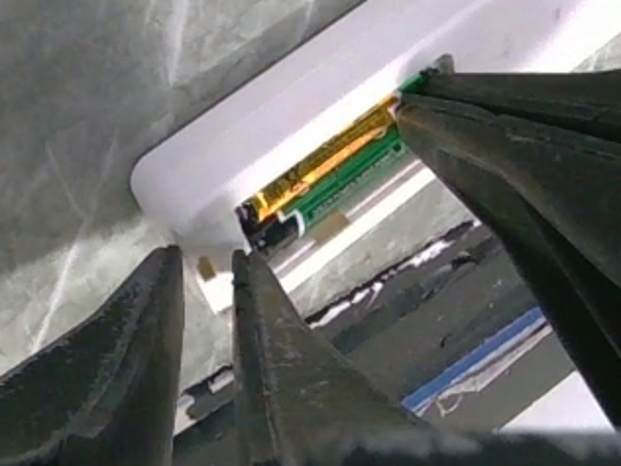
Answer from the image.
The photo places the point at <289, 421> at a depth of 0.077 m.
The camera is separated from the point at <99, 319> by 0.108 m.
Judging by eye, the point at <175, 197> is 0.145 m from the camera.
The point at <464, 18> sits 0.156 m from the camera.
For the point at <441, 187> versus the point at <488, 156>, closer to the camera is the point at <488, 156>.
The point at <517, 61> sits 0.172 m from the camera.
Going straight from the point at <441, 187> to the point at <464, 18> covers 0.071 m.
